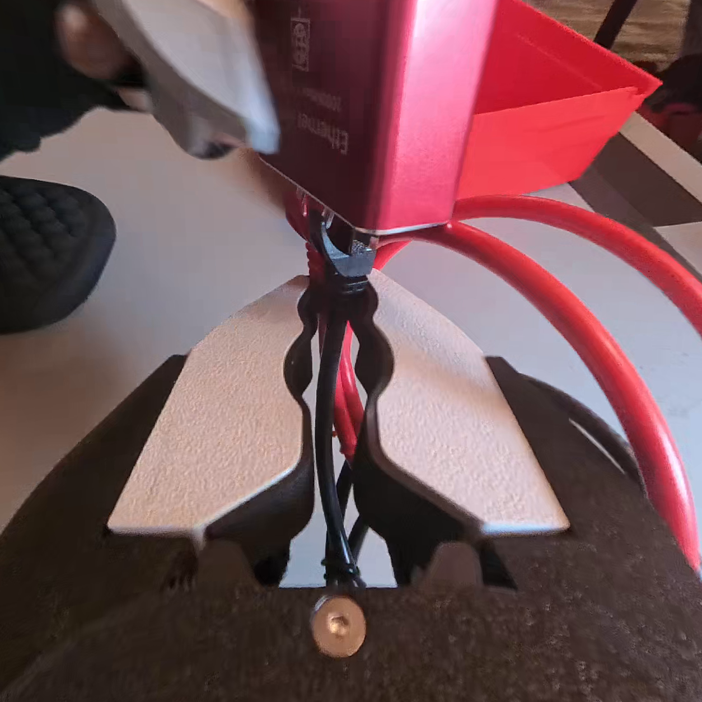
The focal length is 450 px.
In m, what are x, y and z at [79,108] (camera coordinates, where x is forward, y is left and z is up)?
(0.201, 0.130, 0.117)

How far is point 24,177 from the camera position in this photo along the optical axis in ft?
0.999

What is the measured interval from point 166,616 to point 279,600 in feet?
0.041

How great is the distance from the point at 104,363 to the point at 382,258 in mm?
194

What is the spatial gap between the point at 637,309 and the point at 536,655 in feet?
1.234

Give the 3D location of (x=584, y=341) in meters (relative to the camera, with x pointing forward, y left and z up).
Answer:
(0.086, -0.044, 0.003)

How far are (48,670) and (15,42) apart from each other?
9.28 inches

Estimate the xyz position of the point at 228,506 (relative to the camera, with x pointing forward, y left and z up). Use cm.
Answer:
(6.8, 1.8, -2.2)

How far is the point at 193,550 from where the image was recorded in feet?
0.210

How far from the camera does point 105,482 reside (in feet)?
0.232

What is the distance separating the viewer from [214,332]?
4.00 inches

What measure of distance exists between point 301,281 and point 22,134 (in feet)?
0.669

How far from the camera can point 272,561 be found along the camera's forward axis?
8.71 inches

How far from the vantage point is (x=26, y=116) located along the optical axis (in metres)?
0.204

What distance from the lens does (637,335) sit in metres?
0.344

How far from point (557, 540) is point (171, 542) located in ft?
0.174

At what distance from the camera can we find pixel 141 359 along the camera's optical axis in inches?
10.51

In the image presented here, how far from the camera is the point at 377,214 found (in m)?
0.080
